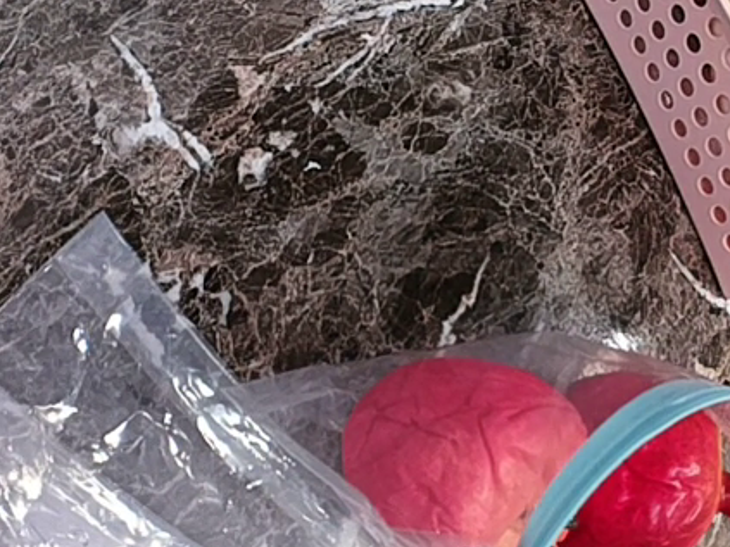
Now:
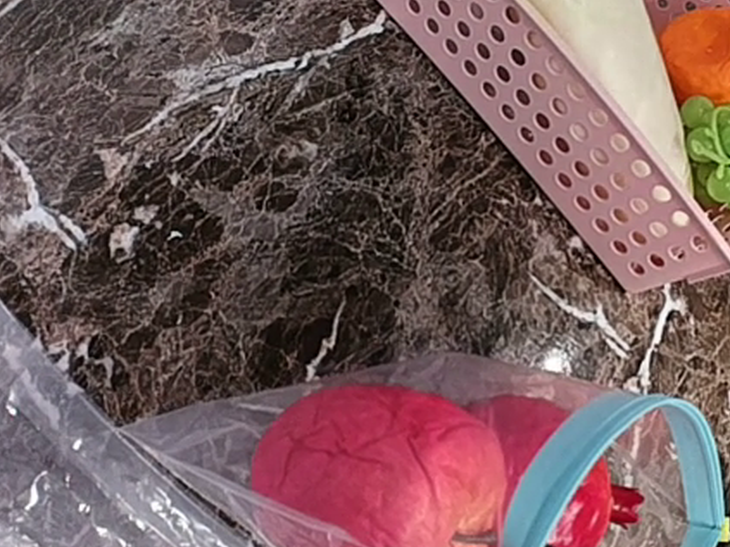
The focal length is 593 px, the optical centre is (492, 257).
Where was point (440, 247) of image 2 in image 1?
[588, 212]
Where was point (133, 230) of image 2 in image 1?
[266, 156]
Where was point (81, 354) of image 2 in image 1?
[196, 285]
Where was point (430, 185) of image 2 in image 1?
[582, 146]
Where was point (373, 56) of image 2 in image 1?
[531, 4]
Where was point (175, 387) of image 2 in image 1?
[298, 331]
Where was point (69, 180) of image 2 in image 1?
[197, 95]
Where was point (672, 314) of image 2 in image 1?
out of view
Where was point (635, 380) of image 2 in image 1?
out of view
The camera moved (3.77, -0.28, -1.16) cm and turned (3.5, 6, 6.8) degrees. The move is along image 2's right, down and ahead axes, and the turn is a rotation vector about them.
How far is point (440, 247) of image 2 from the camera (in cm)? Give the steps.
Same point in image 1: (588, 212)
Lens distortion: small
Without the rotation = (588, 212) rotated by (-3.5, -6, -6.8) degrees = (521, 241)
Parallax in x = 521 - 440 = 81 px
Pixels from centre = 521 - 492 = 29 px
Depth = (focal length * move right - pixels from centre * move ahead) / parallax = (593 * 3.77 - 29 * (-1.16)) / 81 = (2235.61 - (-33.64)) / 81 = 2269.25 / 81 = 28.0 cm
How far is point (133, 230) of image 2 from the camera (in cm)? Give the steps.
Same point in image 1: (266, 156)
Lens distortion: too large to triangulate
Depth: about 21.2 cm
